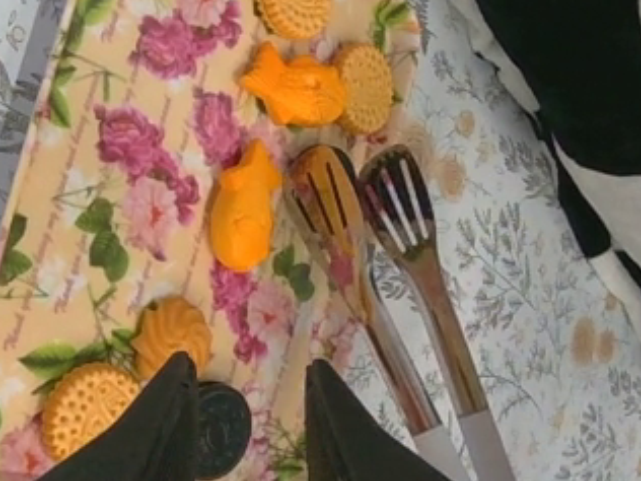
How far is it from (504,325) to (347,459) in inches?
21.13

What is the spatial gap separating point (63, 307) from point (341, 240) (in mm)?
154

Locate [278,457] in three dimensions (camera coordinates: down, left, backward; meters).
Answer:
(0.115, 0.023, -0.459)

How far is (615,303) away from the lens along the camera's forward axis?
74.1cm

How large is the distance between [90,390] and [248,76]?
0.165m

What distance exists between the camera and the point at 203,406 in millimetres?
403

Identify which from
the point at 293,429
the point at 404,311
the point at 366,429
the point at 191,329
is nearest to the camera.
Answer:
the point at 366,429

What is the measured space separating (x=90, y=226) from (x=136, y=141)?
0.044 m

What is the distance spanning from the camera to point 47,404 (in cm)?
35.3

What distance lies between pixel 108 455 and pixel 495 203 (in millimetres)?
526

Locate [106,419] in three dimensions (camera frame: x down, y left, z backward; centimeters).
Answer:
(7.6, 9.2, -36.5)

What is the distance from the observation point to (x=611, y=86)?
0.500 m

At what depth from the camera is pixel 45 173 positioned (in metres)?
0.352

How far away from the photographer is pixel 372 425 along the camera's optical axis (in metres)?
0.109

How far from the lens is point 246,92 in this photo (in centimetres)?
42.6

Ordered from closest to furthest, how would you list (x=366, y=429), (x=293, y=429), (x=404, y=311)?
(x=366, y=429) < (x=293, y=429) < (x=404, y=311)

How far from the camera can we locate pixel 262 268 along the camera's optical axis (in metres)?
0.440

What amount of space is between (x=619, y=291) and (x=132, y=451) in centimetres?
68.3

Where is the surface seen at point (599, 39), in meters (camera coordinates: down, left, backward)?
(-0.109, -0.151, -0.486)

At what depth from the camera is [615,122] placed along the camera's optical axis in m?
0.517

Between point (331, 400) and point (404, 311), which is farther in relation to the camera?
point (404, 311)

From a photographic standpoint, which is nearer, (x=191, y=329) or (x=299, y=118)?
(x=191, y=329)

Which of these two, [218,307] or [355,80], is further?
[355,80]
